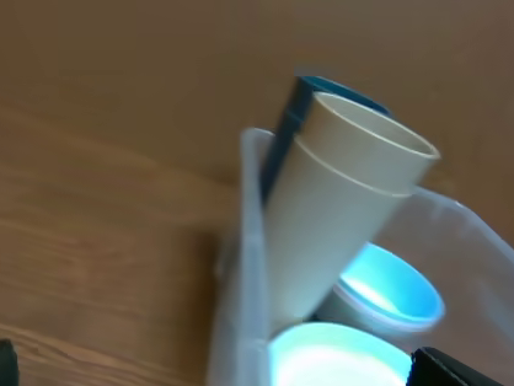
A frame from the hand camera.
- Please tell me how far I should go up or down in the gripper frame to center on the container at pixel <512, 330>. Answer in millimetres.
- The TCP, moving up or down in the gripper's own frame to center on the container at pixel <512, 330>, needs to go 171mm down.
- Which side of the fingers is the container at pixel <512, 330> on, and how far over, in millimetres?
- For the container at pixel <512, 330>: 264mm to the right.
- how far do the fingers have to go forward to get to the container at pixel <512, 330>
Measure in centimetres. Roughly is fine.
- Roughly 20cm ahead of the tips.
